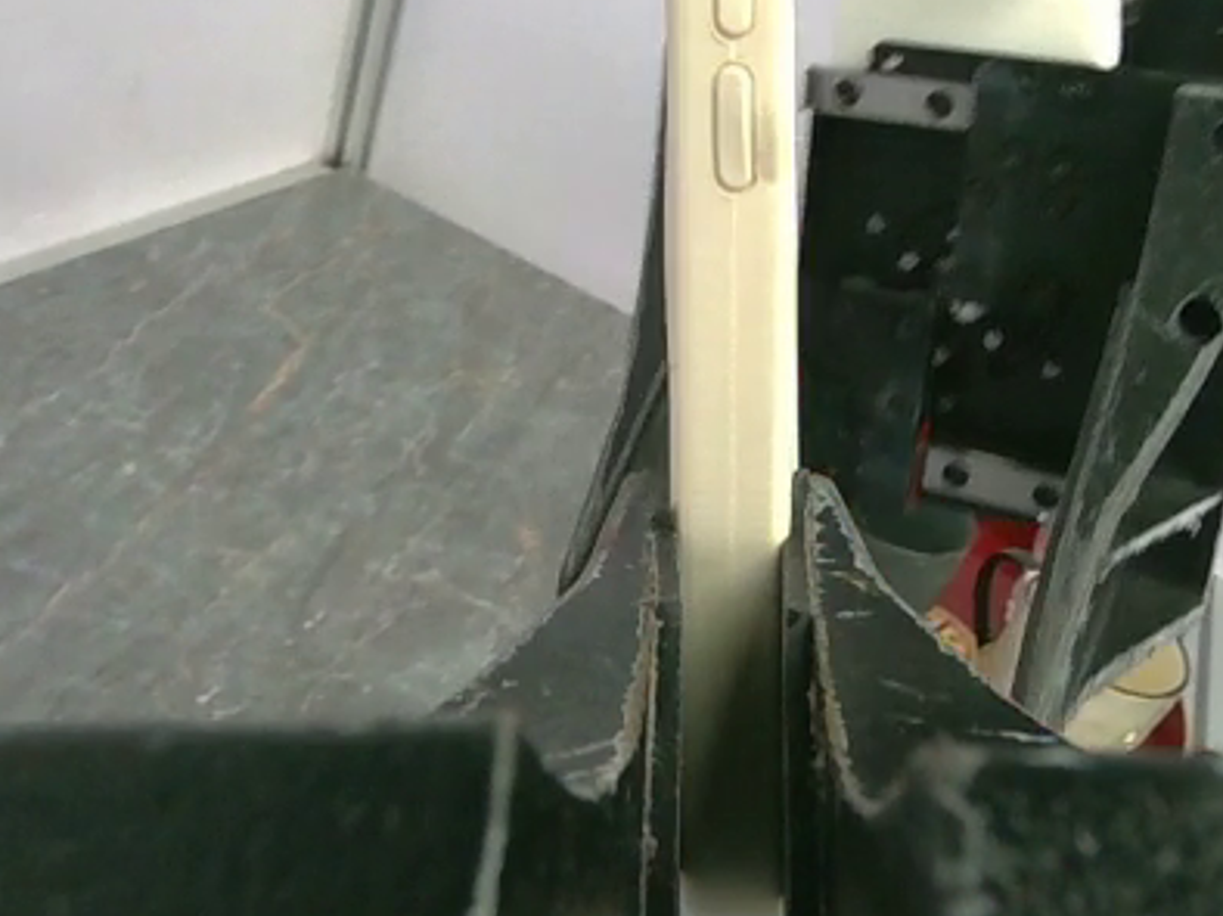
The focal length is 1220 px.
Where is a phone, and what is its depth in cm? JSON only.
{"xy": [727, 166], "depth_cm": 11.0}
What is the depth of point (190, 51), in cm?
78.7
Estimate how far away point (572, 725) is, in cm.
7.8
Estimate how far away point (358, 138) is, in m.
0.98
